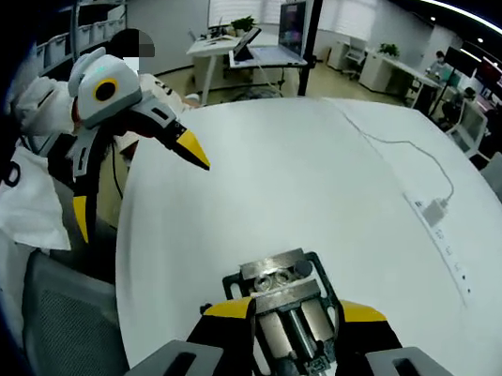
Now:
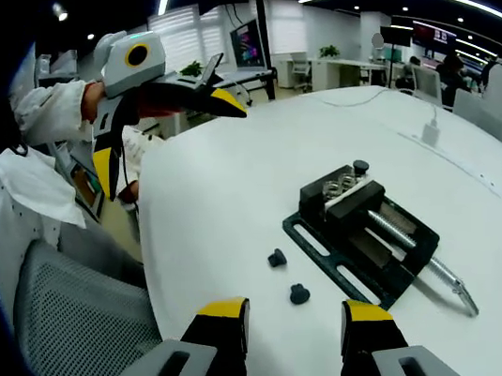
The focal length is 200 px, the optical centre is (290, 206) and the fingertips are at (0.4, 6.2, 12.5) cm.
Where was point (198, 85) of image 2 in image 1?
[169, 123]
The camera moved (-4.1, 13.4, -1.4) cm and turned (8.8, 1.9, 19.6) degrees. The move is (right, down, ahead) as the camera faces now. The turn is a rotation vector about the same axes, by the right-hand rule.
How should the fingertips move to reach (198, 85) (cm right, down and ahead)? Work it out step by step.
In image 1: (169, 123)
Lens distortion: too large to triangulate
Depth by eye ≈ 18.0 cm
Right of the camera ≈ -10.5 cm
Down from the camera ≈ -13.8 cm
From the fingertips = (right, down, depth) − fingertips = (-10.5, -13.8, 18.0) − (0.4, 6.2, 12.5) = (-10.9, -20.0, 5.5) cm
If I closed now, would that point be between the fingertips? no
